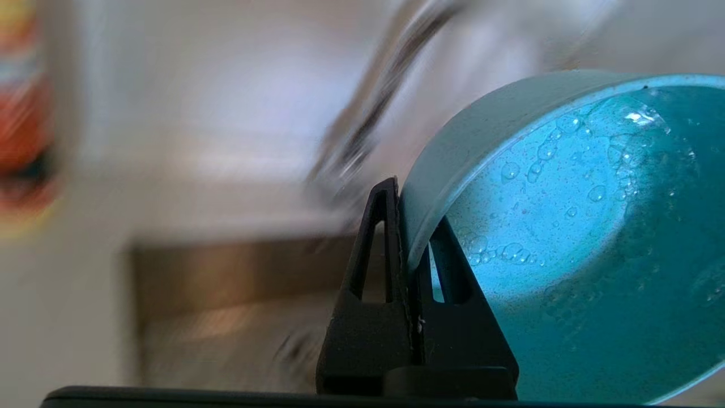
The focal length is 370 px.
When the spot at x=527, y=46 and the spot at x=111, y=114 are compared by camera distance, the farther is the spot at x=527, y=46.
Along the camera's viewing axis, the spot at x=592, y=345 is 13.9 centimeters out.
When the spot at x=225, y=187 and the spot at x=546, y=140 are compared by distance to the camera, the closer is the spot at x=546, y=140.
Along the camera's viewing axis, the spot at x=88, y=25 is 28.9 centimeters out.
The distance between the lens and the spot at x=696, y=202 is 12.9 centimeters.
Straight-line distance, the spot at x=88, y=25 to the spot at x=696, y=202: 39.9 centimeters.
